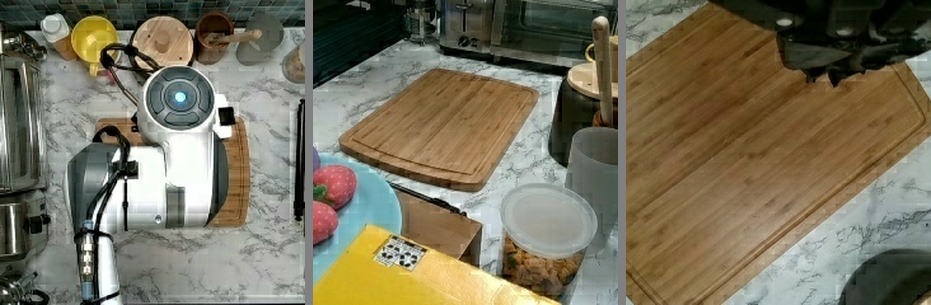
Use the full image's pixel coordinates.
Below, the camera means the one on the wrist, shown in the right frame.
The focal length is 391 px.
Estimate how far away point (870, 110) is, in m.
0.465
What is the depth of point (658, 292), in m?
0.434
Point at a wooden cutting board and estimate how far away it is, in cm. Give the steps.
Position in the image: (734, 166)
Edge pixels: (662, 36), (804, 235)
Size in pixels = sqrt((804 - 662)^2 + (235 - 36)^2) = 244 px
Actual size: about 29.3 cm
Depth = focal length * actual size / size in pixels = 391 * 29.3 / 244 = 47.0 cm
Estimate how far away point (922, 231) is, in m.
0.456
